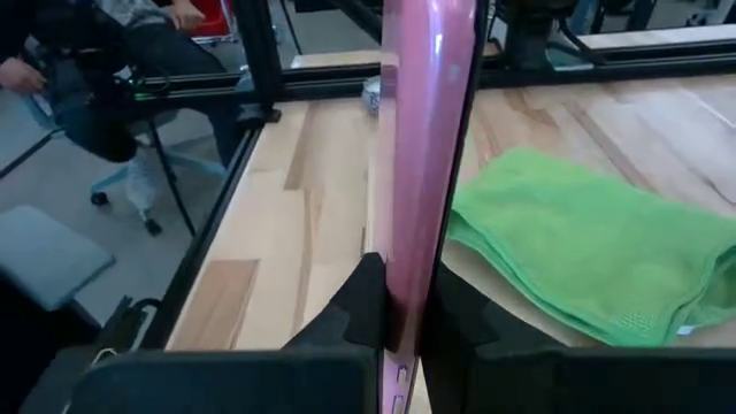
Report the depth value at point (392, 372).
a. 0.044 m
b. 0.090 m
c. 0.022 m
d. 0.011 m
b
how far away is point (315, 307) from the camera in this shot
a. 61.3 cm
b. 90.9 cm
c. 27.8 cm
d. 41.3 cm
c
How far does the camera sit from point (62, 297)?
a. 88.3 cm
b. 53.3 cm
b
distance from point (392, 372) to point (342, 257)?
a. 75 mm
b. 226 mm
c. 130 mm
b
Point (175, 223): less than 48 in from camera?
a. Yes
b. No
b
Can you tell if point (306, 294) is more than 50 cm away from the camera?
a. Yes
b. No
b
